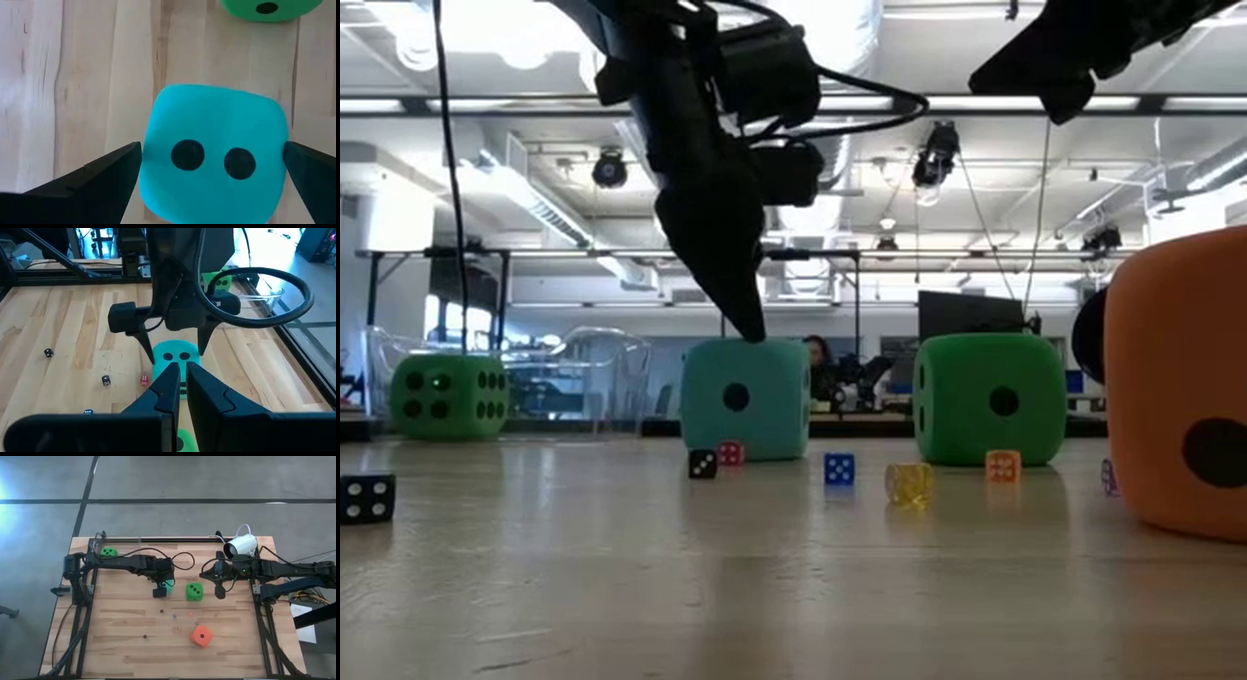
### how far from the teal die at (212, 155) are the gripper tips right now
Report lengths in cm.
0.4 centimetres

